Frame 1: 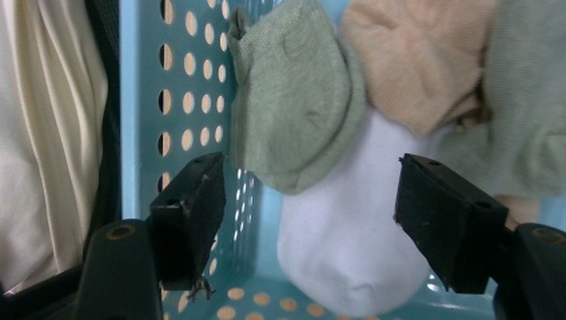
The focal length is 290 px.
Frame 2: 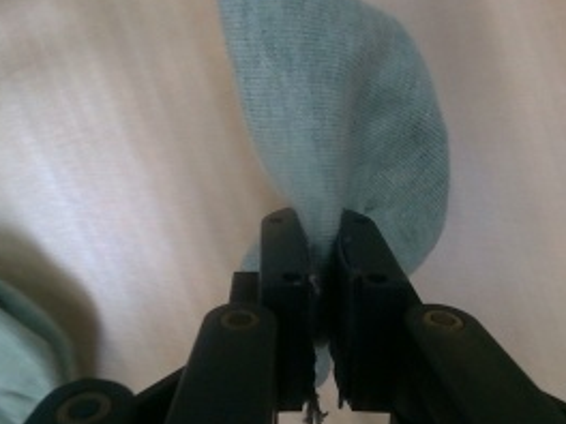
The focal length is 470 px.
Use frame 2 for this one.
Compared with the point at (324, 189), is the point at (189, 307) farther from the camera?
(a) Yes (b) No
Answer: (a) Yes
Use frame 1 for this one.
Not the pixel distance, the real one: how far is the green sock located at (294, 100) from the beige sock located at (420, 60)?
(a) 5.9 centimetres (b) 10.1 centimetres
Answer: (a) 5.9 centimetres
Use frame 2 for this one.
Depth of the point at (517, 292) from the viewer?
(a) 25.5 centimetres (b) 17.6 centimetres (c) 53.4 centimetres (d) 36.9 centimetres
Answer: (b) 17.6 centimetres
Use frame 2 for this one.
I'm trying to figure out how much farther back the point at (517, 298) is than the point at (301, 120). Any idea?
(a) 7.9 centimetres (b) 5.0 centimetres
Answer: (a) 7.9 centimetres
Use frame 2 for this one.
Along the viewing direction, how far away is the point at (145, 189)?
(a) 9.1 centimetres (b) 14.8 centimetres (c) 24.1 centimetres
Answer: (b) 14.8 centimetres
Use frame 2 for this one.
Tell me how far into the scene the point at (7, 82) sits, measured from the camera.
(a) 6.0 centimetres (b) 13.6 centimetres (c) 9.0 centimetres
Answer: (b) 13.6 centimetres
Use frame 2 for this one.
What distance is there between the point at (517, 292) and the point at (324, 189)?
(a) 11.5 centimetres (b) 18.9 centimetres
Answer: (a) 11.5 centimetres
